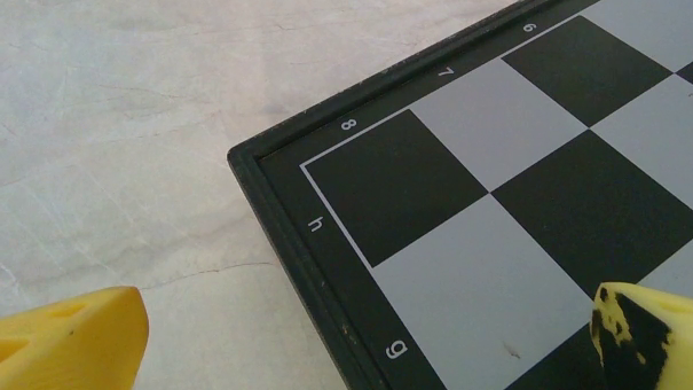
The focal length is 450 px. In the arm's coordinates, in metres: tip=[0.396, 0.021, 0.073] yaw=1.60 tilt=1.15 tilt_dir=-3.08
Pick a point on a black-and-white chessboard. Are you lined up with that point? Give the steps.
Black-and-white chessboard: pixel (527, 172)
Spot straight below the gripper: (374, 336)
Offset right in the image ≈ 0.046 m
Offset up in the image ≈ 0.044 m
Image right, in the arm's axes = (cos(yaw), sin(yaw)) = (cos(1.60), sin(1.60)) = (-0.029, 1.000)
Image up, in the arm's axes = (-sin(yaw), cos(yaw)) = (-1.000, -0.029)
Move = offset right · image right + offset up · image up = 0.046 · (-0.029, 1.000) + 0.044 · (-1.000, -0.029) = (-0.045, 0.045) m
New position = tip + move = (0.396, 0.021) + (-0.045, 0.045) = (0.351, 0.066) m
Length of the move = √((-0.045)² + 0.045²) = 0.064 m
Lined up (within 0.02 m)? 0.064 ≥ 0.02, so no
